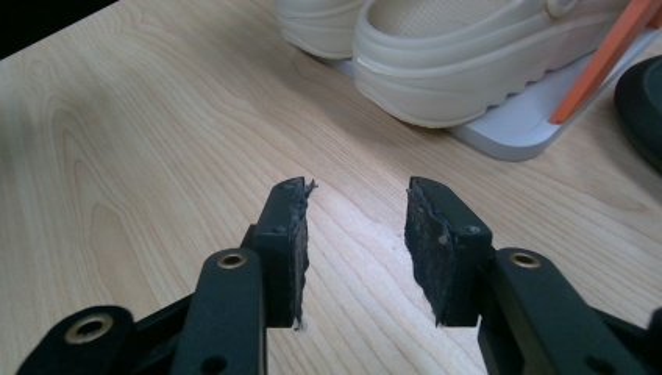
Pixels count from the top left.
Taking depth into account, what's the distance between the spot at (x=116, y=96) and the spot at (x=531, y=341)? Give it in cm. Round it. 36 cm
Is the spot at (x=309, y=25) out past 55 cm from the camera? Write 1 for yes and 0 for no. 0
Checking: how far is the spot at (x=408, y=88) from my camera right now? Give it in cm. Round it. 18 cm
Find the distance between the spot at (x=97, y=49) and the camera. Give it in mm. 371 mm
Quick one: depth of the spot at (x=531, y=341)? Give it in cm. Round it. 5 cm
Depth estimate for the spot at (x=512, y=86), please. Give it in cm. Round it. 19 cm
